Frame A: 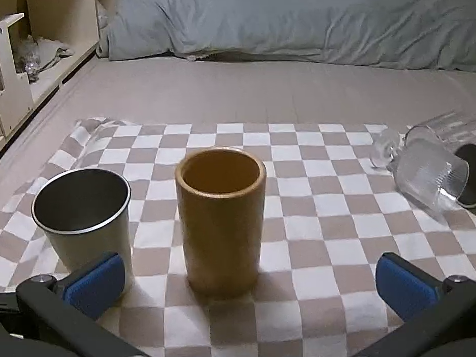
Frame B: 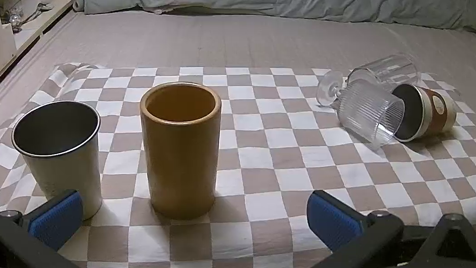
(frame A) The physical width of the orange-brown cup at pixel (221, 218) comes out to 65 mm.
